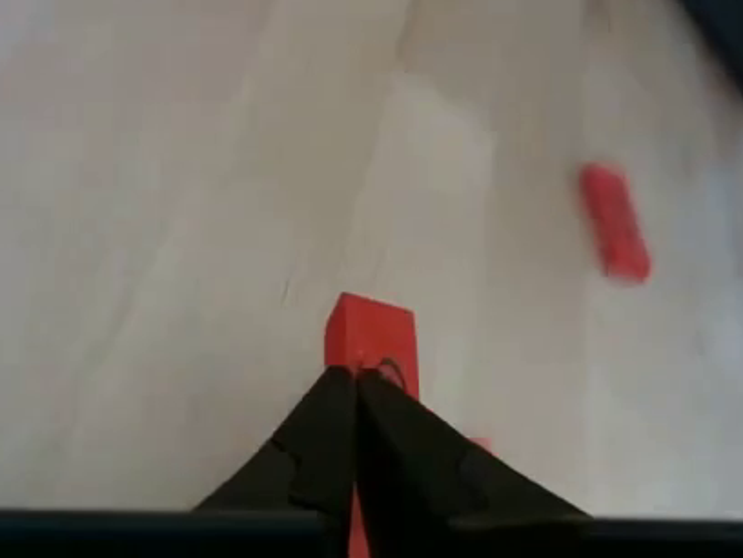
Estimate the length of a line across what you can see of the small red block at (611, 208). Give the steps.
Real size ≈ 4.9 cm
Edge pixels: (599, 165), (632, 281)
Size in the image = sqrt((632 - 599)^2 + (281 - 165)^2) = 121 px
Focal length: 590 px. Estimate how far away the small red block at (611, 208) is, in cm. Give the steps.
Distance from the camera = focal length * real size / size in the image = 590 * 4.9 / 121 = 23.9 cm
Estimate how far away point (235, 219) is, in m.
0.155
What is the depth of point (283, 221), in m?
0.162
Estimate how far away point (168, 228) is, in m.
0.146
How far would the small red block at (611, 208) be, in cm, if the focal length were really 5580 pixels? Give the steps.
Distance from the camera = focal length * real size / size in the image = 5580 * 4.9 / 121 = 226.0 cm
